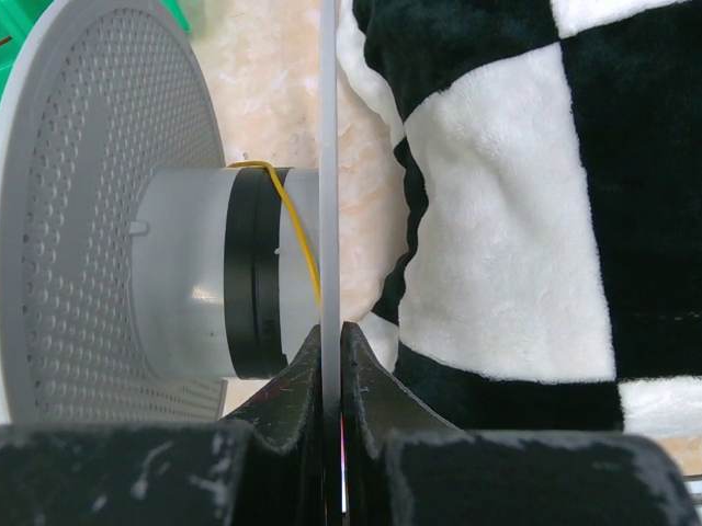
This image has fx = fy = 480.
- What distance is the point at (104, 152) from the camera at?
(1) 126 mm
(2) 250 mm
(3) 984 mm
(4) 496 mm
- (1) 126 mm
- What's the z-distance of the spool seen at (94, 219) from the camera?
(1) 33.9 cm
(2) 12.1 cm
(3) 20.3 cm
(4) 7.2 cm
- (2) 12.1 cm
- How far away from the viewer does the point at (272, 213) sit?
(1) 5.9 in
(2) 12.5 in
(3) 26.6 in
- (1) 5.9 in
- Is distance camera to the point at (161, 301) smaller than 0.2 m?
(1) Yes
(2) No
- (1) Yes
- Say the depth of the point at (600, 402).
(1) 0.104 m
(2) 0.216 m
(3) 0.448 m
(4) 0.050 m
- (2) 0.216 m
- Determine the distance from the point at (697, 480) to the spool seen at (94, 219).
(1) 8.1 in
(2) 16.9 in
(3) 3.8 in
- (2) 16.9 in
